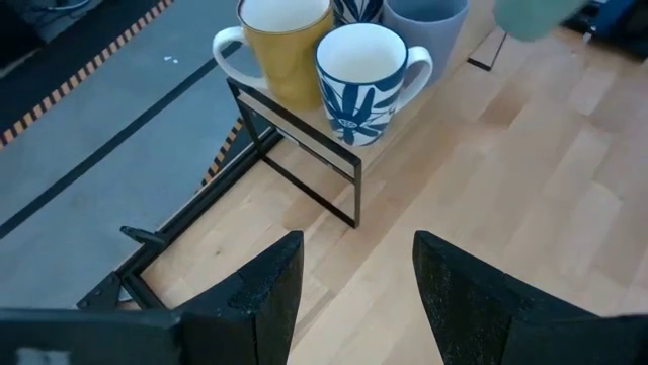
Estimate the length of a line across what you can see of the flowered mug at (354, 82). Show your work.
Physical size ≈ 9.8 cm
Opposite edges: (327, 114), (397, 35)
Apparent size = √((397 − 327)² + (114 − 35)²) = 106 px
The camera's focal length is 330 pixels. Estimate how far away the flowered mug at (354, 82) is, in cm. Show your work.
Depth = focal length × physical size ÷ apparent size = 330 × 9.8 ÷ 106 = 30.5 cm
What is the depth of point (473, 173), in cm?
51.3
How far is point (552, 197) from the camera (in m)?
0.485
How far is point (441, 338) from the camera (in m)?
0.084
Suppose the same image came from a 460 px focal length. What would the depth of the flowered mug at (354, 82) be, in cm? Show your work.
Depth = focal length × physical size ÷ apparent size = 460 × 9.8 ÷ 106 = 42.5 cm
